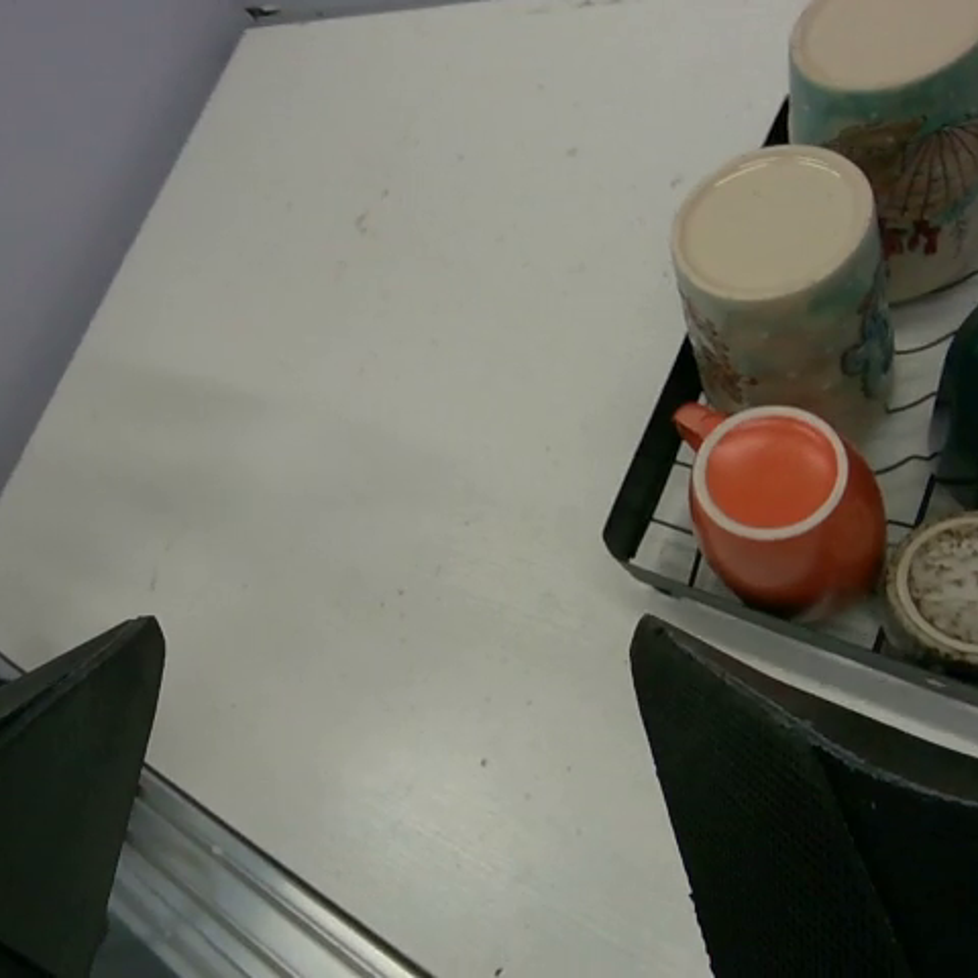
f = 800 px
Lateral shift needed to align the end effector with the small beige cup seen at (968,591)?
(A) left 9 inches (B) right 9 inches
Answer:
(B) right 9 inches
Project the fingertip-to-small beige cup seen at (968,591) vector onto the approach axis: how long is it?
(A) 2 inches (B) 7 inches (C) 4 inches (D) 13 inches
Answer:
(C) 4 inches
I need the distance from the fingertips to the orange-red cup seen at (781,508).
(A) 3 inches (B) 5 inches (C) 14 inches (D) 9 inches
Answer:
(D) 9 inches
